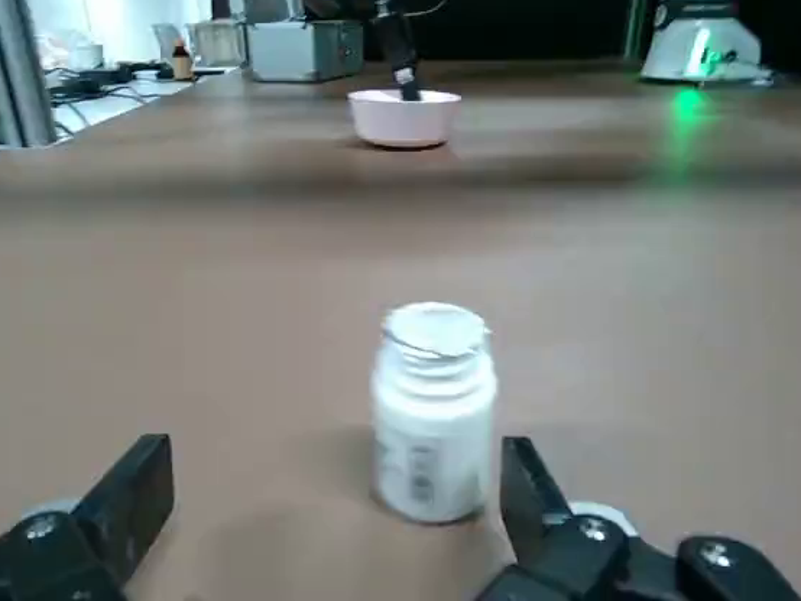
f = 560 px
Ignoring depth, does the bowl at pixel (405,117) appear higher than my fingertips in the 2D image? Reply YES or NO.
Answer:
YES.
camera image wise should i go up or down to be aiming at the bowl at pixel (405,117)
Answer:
Up.
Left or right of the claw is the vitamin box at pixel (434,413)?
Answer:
Right.
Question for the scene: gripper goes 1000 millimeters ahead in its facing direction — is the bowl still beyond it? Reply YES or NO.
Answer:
NO.
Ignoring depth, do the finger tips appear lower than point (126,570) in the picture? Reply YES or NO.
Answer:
NO.
